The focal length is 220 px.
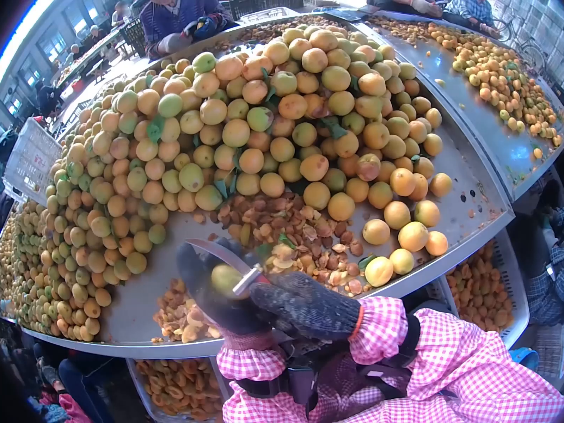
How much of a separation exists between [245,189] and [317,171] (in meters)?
0.14

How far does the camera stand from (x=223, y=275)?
216mm

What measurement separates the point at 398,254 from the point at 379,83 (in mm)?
311

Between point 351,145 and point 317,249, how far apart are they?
190mm

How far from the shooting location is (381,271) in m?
0.30

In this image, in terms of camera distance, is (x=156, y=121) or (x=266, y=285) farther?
(x=156, y=121)

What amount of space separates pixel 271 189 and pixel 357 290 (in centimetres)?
23.3

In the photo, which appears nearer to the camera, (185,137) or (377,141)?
(377,141)

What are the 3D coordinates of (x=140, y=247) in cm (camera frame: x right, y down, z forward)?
(-30.3, 7.7, 38.6)

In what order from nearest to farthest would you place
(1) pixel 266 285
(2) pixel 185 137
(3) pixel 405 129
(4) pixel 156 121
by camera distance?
(1) pixel 266 285
(4) pixel 156 121
(3) pixel 405 129
(2) pixel 185 137

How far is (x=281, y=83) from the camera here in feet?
1.08

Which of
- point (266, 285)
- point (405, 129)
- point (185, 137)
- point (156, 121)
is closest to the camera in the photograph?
point (266, 285)

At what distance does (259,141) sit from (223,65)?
16.4 centimetres

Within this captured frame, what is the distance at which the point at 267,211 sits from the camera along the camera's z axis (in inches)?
15.59

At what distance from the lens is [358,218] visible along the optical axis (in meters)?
0.39

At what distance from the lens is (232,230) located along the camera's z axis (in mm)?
397

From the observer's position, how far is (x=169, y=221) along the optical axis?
438 millimetres

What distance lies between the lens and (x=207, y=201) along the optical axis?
40.2 cm

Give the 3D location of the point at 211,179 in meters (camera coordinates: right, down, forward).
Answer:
(-0.143, -0.063, 0.421)

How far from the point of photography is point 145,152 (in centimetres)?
34.8

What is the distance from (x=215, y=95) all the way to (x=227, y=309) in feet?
1.25

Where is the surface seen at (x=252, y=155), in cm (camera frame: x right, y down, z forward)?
(-5.3, -9.8, 37.0)

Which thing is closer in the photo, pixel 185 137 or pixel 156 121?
pixel 156 121
